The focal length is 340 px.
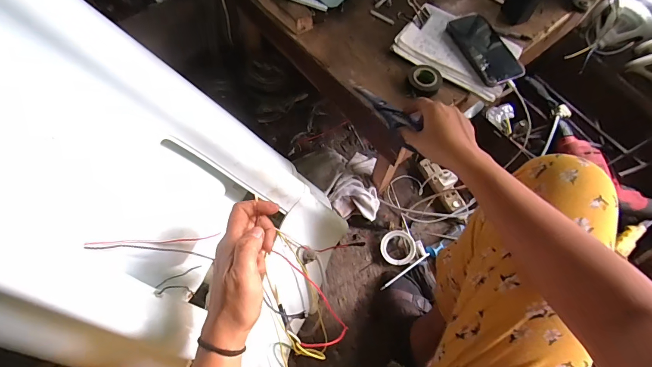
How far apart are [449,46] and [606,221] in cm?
40.8

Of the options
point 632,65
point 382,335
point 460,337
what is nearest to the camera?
point 460,337

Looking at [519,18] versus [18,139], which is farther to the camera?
[519,18]

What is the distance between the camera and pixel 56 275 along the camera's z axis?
1.122 feet

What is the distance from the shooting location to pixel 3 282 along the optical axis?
0.31m

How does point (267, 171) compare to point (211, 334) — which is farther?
point (267, 171)

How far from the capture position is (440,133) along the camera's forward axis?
1.433 feet

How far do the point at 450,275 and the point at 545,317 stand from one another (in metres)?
0.15

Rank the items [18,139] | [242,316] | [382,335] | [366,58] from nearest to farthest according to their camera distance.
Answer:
[242,316] → [18,139] → [366,58] → [382,335]

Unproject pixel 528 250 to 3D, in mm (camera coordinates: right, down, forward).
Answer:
(216, 71, 363)

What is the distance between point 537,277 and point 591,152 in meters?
0.55

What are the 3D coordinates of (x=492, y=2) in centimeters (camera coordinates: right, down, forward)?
(34.6, -37.8, 71.1)

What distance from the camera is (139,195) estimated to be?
42.8 centimetres

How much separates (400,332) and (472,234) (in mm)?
297

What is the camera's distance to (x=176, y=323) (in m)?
0.37

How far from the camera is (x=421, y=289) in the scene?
76.2 cm

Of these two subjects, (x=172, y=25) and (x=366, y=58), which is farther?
(x=172, y=25)

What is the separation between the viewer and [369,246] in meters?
0.83

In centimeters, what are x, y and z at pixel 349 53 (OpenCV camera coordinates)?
(4.4, -24.4, 63.9)

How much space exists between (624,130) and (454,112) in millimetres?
626

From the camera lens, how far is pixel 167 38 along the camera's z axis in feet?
2.79

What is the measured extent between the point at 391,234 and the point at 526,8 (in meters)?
0.53

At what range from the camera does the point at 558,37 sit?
0.83m
